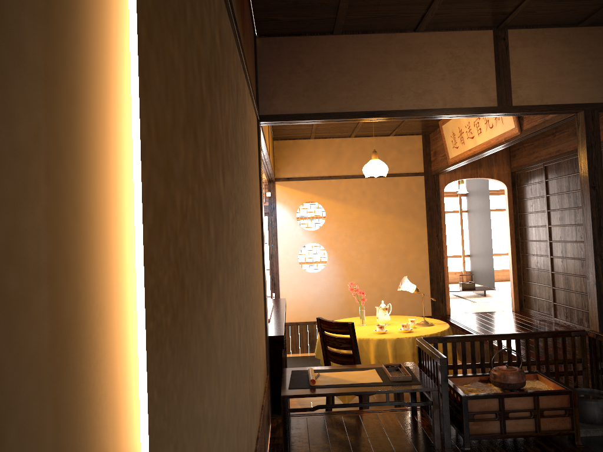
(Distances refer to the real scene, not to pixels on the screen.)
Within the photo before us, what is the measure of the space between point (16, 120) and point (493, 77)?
3.64 metres

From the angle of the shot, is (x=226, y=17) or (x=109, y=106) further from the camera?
(x=226, y=17)

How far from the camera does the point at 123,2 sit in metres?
0.84

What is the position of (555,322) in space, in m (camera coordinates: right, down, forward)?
(3.14, 1.38, 6.47)

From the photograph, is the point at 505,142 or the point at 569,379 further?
the point at 505,142

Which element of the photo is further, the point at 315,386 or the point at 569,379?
the point at 569,379

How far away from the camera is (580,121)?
12.0ft

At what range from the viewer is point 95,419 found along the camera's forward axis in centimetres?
64

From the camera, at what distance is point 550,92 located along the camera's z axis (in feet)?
11.9

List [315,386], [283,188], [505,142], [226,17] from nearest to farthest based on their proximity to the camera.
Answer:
[226,17], [315,386], [505,142], [283,188]

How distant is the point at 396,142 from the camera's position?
7524mm

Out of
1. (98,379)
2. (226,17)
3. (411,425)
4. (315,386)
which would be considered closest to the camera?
(98,379)

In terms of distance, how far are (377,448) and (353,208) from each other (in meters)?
4.75

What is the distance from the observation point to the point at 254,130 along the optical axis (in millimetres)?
3175

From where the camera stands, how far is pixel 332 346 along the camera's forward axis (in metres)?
4.28

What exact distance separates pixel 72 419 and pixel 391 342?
4.39 m

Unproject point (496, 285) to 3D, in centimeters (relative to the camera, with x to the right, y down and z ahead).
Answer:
(407, 157, 1091)

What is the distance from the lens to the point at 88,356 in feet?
2.03

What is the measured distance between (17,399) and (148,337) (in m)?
0.21

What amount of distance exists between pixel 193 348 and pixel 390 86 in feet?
9.82

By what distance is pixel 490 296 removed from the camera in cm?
925

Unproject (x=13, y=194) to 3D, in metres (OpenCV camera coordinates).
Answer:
(-0.25, -0.01, 0.46)

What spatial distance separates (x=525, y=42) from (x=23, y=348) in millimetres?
3887
